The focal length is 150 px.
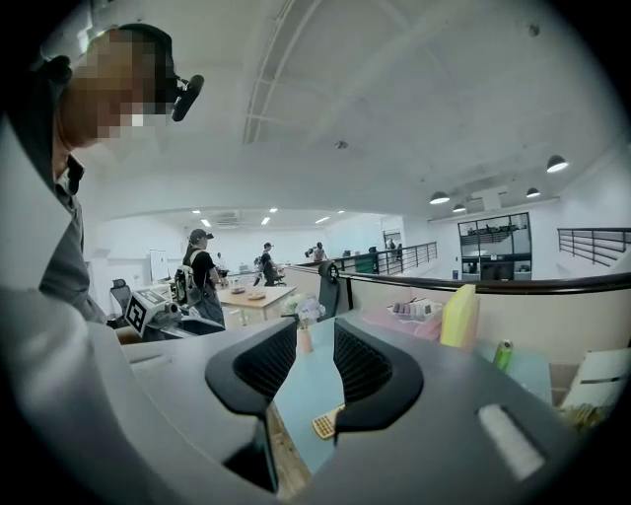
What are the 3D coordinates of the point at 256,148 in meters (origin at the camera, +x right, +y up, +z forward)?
(-1.062, 1.731, 2.263)

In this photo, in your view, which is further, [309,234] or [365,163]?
[309,234]

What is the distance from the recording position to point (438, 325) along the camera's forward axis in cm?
32.5

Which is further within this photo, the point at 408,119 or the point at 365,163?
the point at 365,163

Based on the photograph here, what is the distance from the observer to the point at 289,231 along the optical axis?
523.5 centimetres

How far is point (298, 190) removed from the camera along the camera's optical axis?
2655 millimetres

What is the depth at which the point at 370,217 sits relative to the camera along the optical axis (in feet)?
16.97

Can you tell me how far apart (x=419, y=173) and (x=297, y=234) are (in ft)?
14.21

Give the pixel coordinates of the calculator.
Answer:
(323, 424)

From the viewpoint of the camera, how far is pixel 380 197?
3609 mm

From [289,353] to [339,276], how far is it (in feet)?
4.12

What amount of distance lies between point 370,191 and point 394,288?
3.13 meters

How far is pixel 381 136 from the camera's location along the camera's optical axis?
7.917ft

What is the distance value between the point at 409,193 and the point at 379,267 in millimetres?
2614

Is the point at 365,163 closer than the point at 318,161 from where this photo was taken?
No

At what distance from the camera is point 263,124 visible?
2.00 m

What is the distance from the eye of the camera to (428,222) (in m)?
5.49

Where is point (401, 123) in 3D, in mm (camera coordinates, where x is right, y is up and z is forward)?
(1548, 2212, 2014)
